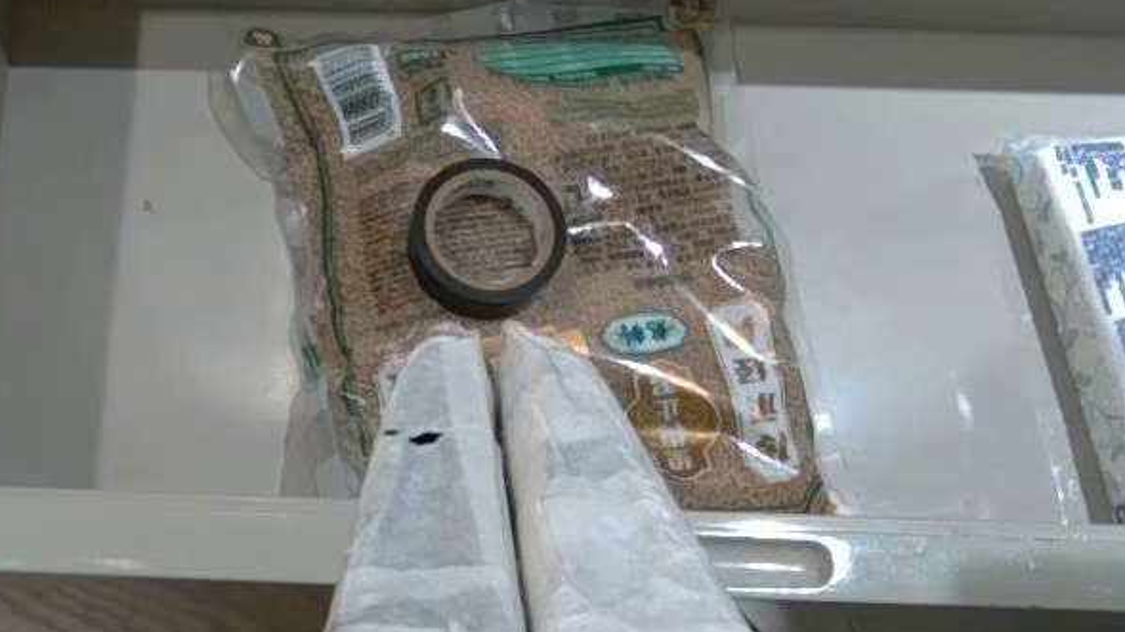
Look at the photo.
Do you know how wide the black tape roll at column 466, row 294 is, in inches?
2.5 in

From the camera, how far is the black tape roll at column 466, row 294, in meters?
0.494 m

